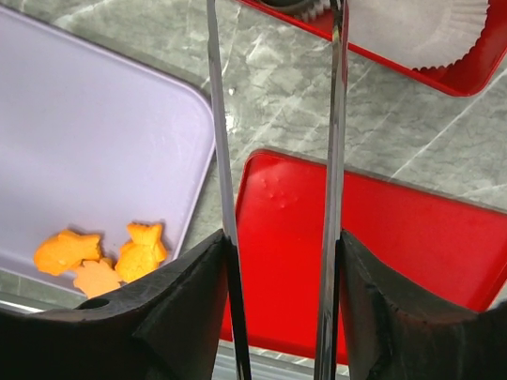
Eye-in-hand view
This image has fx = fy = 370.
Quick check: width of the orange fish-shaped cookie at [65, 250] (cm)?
3.3 cm.
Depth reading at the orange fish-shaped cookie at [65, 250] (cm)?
31.1 cm.
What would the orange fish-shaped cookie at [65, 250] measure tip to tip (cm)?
6.2 cm.
